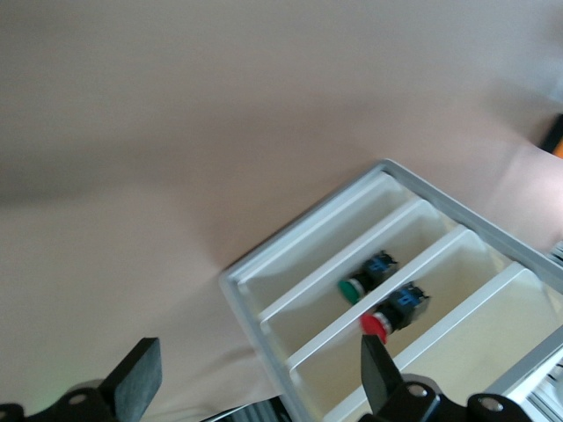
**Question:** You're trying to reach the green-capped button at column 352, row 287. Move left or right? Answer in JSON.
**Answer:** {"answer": "right"}

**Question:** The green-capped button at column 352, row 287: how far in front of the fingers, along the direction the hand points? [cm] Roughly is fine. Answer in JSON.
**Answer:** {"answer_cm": 26}

